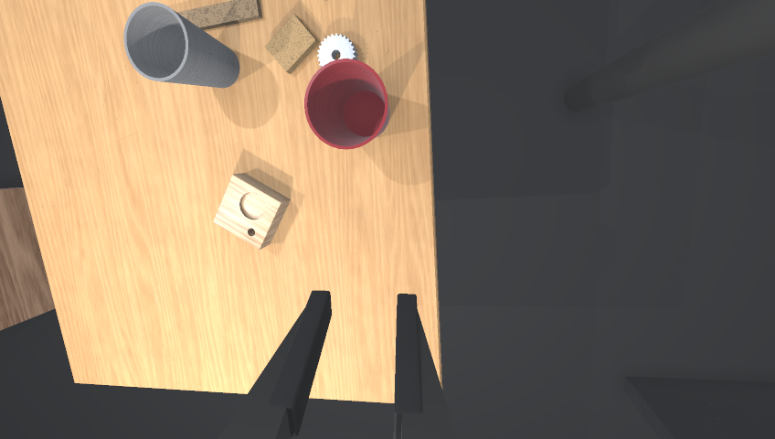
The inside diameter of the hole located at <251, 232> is 1.0 centimetres.
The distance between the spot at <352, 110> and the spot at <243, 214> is 18.5 centimetres.
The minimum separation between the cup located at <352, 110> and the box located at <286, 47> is 6.4 centimetres.
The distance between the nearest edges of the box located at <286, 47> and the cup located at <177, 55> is 4.2 centimetres.
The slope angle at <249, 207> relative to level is 0 degrees.
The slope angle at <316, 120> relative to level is 81 degrees.
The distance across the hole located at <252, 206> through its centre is 3.5 centimetres.
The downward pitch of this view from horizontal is 75 degrees.
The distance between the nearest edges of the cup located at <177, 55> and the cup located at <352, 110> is 11.6 centimetres.
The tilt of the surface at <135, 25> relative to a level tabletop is 84 degrees.
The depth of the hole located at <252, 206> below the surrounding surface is 0.5 centimetres.
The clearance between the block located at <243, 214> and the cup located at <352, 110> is 11.0 centimetres.
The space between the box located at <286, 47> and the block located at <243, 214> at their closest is 13.7 centimetres.
